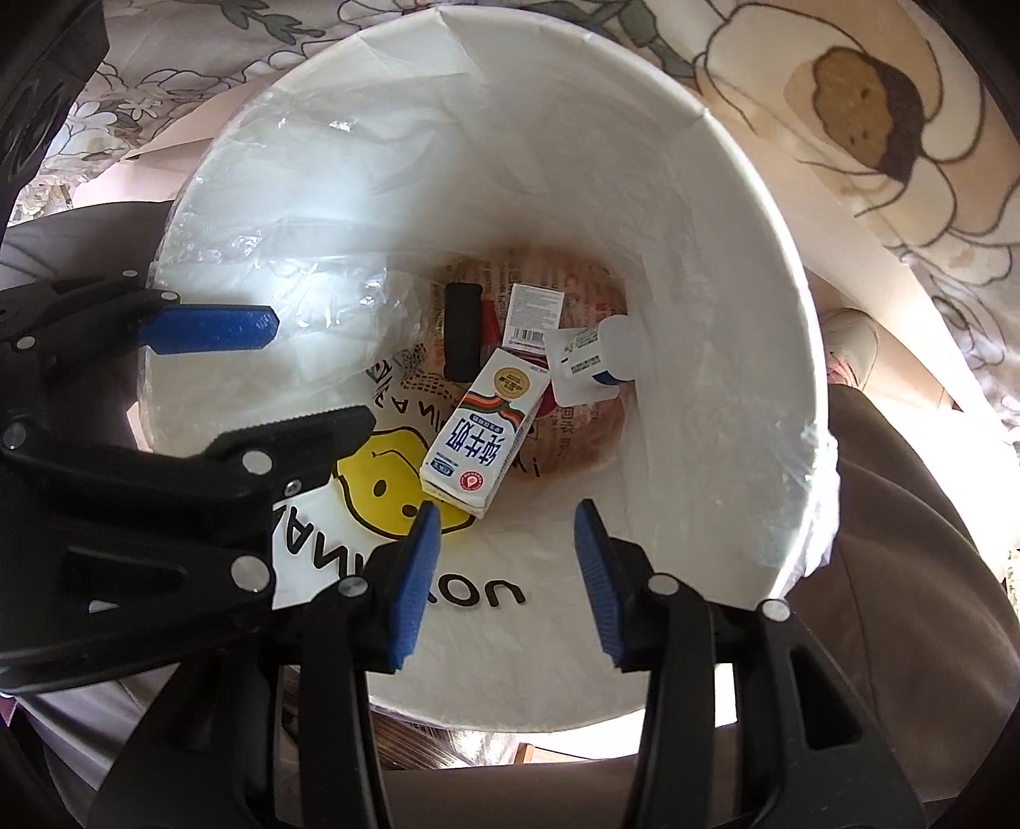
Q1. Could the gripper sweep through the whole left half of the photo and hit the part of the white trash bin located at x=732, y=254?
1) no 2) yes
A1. 1

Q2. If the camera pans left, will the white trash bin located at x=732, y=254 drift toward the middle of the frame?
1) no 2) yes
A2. 1

